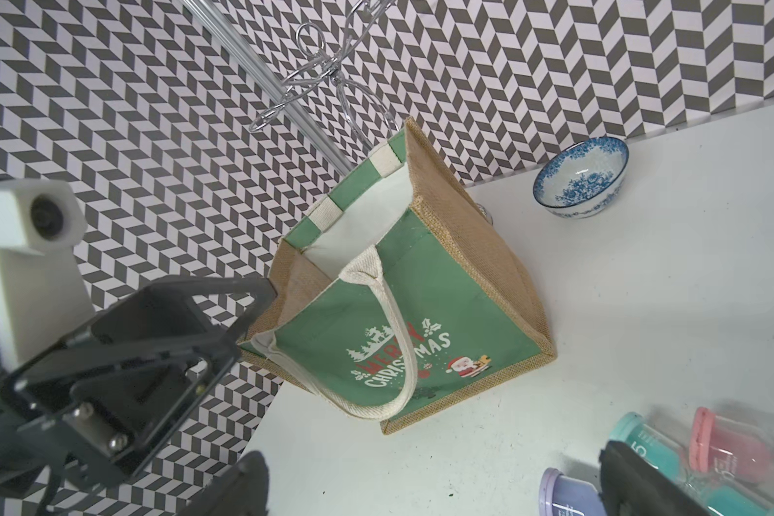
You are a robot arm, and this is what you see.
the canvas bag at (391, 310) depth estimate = 27.1 cm
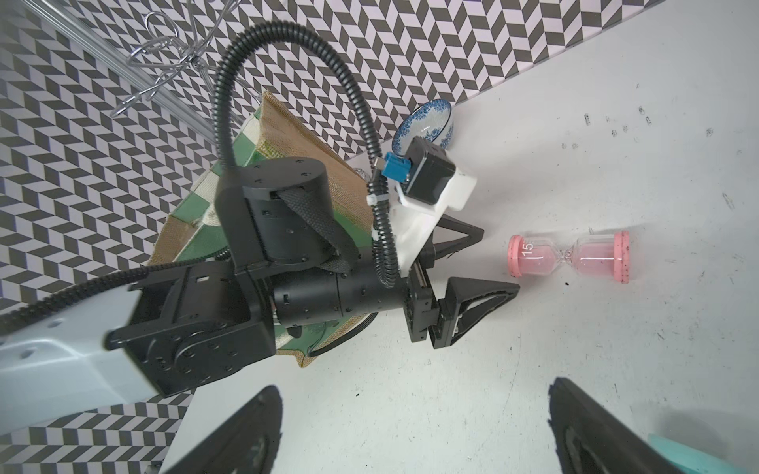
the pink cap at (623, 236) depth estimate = 22.8 cm
